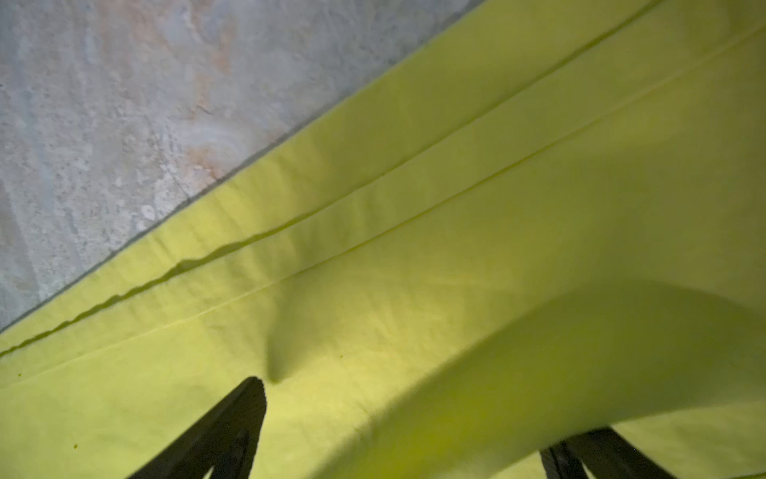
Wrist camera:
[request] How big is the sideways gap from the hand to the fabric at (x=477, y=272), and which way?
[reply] 1.2 inches right.
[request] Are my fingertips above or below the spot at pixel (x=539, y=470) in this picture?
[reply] Above.
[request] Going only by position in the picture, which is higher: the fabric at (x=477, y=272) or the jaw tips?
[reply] The fabric at (x=477, y=272).
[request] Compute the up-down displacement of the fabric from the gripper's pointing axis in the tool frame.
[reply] 1.5 inches up.
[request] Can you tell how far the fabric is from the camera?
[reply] Roughly 3.6 inches.
